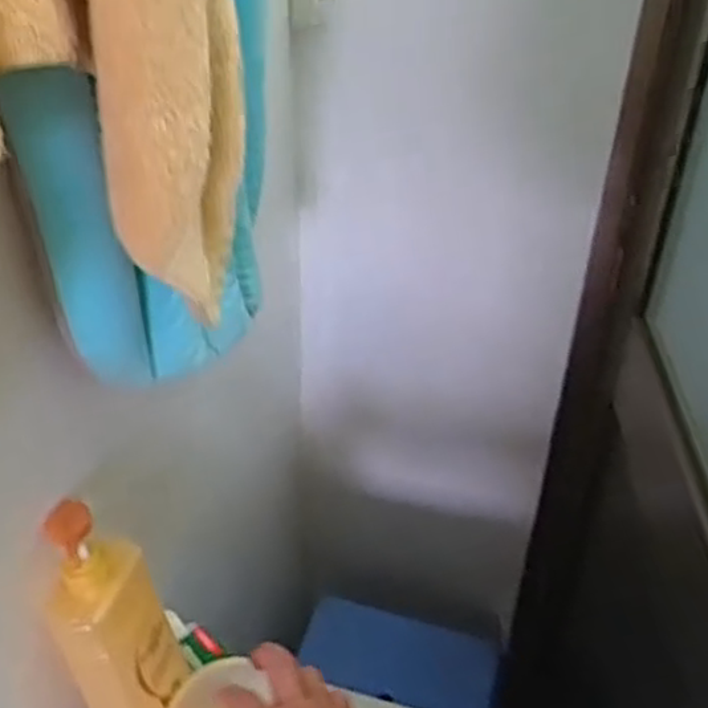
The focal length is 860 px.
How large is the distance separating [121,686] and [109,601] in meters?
0.066

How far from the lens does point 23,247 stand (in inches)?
19.28

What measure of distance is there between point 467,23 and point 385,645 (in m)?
0.797

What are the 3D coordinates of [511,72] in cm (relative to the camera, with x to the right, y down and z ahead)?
(14.4, -25.9, 77.6)

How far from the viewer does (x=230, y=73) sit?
0.469m

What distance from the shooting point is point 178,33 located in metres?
0.401

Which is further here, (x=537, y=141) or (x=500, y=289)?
(x=500, y=289)

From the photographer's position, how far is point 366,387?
1061 mm

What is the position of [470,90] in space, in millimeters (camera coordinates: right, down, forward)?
(110, -250, 803)

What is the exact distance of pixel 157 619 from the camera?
26.04 inches

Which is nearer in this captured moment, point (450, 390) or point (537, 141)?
point (537, 141)

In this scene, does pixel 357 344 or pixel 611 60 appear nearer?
pixel 611 60

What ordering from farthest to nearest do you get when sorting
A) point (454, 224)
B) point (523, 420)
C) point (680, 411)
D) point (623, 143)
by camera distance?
1. point (523, 420)
2. point (454, 224)
3. point (623, 143)
4. point (680, 411)

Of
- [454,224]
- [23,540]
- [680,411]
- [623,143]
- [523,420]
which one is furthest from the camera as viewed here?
[523,420]

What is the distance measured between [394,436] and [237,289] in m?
0.522

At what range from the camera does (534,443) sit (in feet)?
3.356

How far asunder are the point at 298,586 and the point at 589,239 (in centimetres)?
67.1

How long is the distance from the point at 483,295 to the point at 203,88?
0.554 metres

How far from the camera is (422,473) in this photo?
1120 millimetres

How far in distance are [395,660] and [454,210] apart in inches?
23.93

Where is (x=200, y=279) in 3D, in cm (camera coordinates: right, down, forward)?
(-8.7, -4.3, 48.8)

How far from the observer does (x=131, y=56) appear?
38.9 cm

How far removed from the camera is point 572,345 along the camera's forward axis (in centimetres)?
91.7
